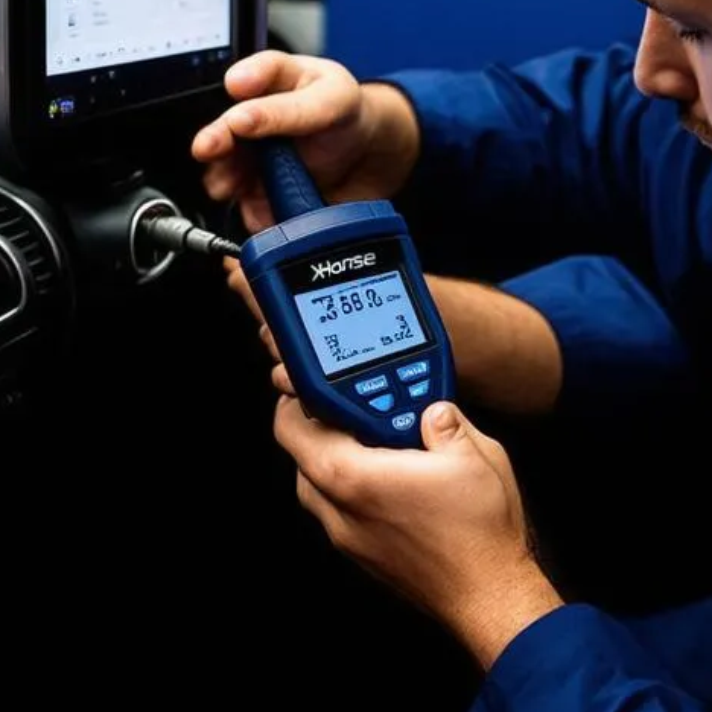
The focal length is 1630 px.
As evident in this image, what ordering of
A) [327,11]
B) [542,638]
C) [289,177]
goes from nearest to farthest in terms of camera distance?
[542,638] < [289,177] < [327,11]

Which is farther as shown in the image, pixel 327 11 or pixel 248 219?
pixel 327 11

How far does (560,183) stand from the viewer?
1.31 m

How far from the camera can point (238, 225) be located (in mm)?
1290

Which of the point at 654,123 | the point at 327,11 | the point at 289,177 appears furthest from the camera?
the point at 327,11

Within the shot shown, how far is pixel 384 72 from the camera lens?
8.51 ft

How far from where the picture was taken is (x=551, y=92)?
1315 mm

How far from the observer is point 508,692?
0.78m

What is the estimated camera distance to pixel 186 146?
125 centimetres

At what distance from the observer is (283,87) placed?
1078mm

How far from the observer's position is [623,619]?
1277mm

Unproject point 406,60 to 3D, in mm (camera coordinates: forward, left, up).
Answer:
(2571, -80, 468)

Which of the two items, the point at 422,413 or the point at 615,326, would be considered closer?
the point at 422,413

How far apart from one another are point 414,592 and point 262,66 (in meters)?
0.38

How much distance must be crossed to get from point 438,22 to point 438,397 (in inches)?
69.0

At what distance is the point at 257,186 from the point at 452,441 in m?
0.30

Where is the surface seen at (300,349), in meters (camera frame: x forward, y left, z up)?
(0.84, 0.03, 0.00)

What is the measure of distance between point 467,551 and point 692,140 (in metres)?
0.53

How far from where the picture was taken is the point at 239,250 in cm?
94

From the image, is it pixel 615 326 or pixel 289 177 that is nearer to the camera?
pixel 289 177

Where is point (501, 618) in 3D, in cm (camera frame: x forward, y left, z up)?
(81, -7, -13)

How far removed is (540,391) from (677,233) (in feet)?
0.53

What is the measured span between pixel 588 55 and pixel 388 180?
0.23 metres
